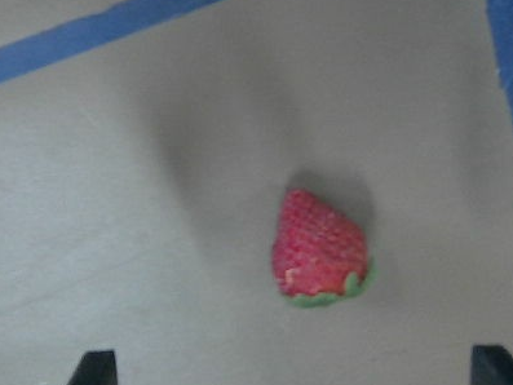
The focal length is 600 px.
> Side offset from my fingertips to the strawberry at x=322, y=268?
Right: 1.0 centimetres
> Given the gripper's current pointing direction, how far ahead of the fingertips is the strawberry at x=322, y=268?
1.6 centimetres
